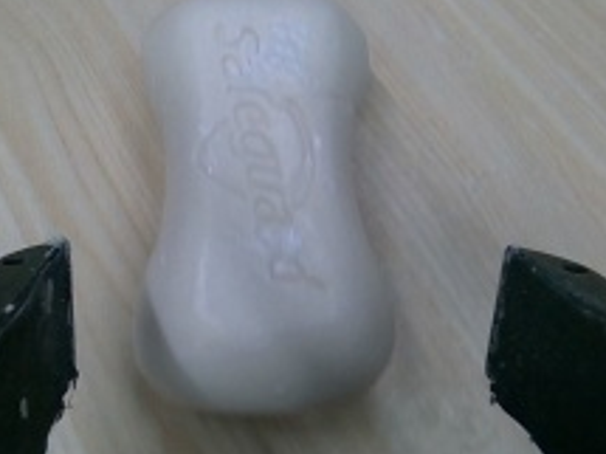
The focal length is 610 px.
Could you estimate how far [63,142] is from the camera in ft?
0.480

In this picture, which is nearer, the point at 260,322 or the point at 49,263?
the point at 49,263

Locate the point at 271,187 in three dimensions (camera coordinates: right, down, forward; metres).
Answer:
(-0.006, -0.008, 0.117)

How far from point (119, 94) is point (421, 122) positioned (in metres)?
0.077

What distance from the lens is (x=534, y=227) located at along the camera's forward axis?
0.157m

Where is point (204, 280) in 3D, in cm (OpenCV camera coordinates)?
(-1.8, 1.0, 11.2)

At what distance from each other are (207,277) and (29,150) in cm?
6.6

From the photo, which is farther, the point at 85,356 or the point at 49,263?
the point at 85,356

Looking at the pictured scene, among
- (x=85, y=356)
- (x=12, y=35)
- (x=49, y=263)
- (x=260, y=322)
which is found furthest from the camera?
(x=12, y=35)

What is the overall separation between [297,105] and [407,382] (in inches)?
2.62

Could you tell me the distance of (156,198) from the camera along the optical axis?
0.477 ft

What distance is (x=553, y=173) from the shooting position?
0.533 feet

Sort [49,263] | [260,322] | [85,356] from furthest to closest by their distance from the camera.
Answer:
[85,356]
[260,322]
[49,263]

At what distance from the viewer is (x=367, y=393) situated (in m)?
0.140

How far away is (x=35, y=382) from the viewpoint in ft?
0.251

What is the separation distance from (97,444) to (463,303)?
89 millimetres

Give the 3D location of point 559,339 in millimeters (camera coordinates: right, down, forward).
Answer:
(34, 15, 86)

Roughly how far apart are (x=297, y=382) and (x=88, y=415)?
0.164 ft

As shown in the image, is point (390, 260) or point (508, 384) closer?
point (508, 384)

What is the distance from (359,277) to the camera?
4.60 inches

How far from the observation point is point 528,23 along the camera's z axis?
17.5 cm

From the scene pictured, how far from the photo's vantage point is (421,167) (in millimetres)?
158
